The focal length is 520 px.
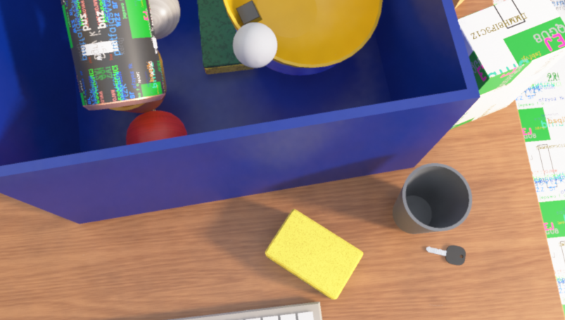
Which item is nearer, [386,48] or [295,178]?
[295,178]

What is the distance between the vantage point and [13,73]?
48.5 cm

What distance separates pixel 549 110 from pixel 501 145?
3.663 ft

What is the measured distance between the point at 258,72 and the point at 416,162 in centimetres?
22.2

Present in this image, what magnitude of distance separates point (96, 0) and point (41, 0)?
0.658 ft

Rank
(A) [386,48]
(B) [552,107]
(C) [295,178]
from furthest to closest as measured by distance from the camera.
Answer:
1. (B) [552,107]
2. (A) [386,48]
3. (C) [295,178]

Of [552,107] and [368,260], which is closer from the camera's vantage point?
[368,260]

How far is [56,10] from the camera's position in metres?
0.630

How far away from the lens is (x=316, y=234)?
568mm

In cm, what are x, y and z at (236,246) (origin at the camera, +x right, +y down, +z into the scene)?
(-5.3, 10.0, 60.3)

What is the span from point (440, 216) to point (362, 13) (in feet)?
0.780

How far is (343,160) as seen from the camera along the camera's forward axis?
21.01 inches

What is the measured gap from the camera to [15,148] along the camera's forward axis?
462 millimetres

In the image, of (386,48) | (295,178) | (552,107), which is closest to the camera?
(295,178)

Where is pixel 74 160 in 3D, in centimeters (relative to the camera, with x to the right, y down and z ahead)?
(-16.0, 0.0, 40.3)

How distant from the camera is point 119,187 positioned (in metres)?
0.487

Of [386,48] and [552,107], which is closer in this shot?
[386,48]

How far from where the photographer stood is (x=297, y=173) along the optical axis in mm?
555

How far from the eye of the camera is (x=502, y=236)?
23.84 inches

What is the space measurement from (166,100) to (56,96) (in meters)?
0.126

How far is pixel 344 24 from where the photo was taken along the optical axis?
22.79 inches

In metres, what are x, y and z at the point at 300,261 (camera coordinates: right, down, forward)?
(0.020, 0.108, 0.560)

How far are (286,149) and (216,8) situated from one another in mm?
277
